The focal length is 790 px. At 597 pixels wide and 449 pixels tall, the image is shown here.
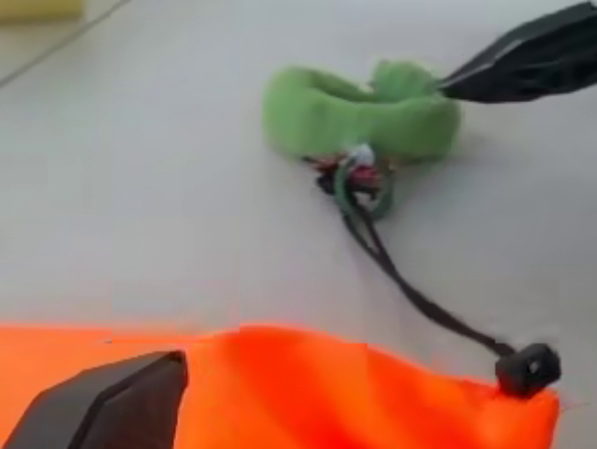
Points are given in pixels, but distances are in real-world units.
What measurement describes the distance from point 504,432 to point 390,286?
7.7 centimetres

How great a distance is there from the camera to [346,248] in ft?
0.80

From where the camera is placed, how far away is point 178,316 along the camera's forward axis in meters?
0.22

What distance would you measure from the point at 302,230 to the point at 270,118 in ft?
0.18

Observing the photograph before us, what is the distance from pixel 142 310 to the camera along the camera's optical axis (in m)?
0.22

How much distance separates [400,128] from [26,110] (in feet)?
0.45

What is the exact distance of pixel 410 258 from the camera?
24.1cm

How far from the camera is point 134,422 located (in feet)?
0.28

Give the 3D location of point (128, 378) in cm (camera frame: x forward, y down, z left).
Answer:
(8.8, 1.7, 1.9)

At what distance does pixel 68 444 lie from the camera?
0.07m

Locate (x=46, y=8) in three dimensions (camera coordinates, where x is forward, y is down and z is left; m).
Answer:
(0.361, -0.092, 0.107)

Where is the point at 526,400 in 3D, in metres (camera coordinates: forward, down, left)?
(0.170, 0.039, -0.051)

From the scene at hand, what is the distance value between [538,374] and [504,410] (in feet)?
0.06

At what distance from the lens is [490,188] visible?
27.2 cm

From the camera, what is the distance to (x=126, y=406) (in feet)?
0.27

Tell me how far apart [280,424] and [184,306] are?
6.7 cm

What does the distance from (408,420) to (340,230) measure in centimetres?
9.9

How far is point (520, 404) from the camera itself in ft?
0.55
